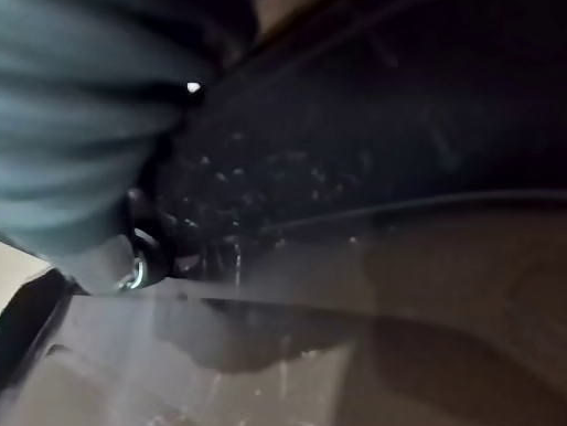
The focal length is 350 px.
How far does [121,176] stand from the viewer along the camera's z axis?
0.252ft

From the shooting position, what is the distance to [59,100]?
0.057 m

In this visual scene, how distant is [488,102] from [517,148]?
15 millimetres

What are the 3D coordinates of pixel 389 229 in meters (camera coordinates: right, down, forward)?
(0.033, 0.005, 0.109)

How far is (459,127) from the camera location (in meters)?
0.087

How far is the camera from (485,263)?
90 millimetres

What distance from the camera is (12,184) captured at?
0.221 ft

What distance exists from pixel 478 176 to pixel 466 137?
0.46 inches

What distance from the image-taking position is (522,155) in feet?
0.291

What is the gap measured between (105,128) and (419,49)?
0.221ft

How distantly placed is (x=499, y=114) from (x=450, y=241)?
0.114ft

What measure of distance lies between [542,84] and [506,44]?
1.2cm

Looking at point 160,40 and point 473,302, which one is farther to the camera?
point 473,302

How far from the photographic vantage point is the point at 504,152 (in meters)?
0.089

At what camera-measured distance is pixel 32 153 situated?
6.3 centimetres

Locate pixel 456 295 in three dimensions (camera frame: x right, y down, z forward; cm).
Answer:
(4.6, 2.2, 9.2)

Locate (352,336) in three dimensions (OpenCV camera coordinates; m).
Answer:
(0.020, 0.036, 0.100)

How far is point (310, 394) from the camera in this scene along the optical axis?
3.89 inches

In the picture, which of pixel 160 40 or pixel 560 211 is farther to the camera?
pixel 560 211

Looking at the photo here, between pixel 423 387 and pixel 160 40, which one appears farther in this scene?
pixel 423 387

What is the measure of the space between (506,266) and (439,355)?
2.8cm
